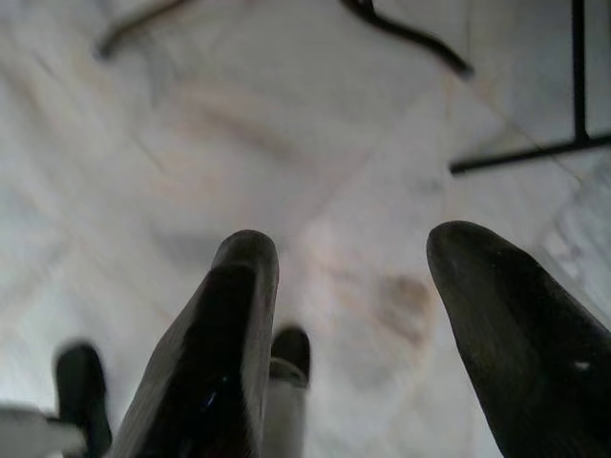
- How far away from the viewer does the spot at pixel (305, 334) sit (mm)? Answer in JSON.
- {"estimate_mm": 626}
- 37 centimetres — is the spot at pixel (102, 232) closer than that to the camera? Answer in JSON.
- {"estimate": false}
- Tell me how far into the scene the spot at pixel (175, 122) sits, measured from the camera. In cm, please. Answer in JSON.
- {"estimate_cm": 64.2}
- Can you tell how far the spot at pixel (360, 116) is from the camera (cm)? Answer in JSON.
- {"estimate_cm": 65.8}
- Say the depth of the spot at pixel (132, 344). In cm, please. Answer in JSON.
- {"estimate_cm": 61.4}
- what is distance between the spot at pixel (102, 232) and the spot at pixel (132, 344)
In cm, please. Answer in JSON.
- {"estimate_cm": 19.0}
